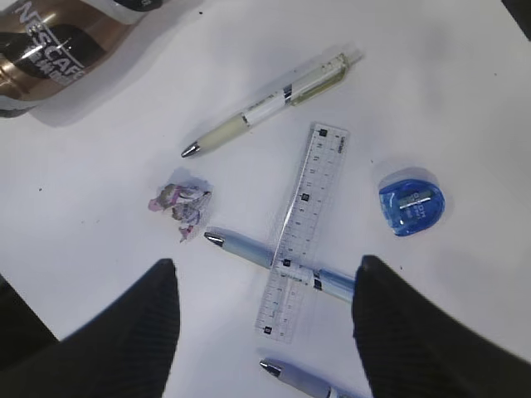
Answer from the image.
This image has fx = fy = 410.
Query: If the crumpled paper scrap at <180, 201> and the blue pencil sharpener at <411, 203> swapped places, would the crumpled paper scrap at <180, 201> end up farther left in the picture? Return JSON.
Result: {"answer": "no"}
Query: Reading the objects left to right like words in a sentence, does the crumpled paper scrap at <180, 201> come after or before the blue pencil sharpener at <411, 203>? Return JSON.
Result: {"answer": "before"}
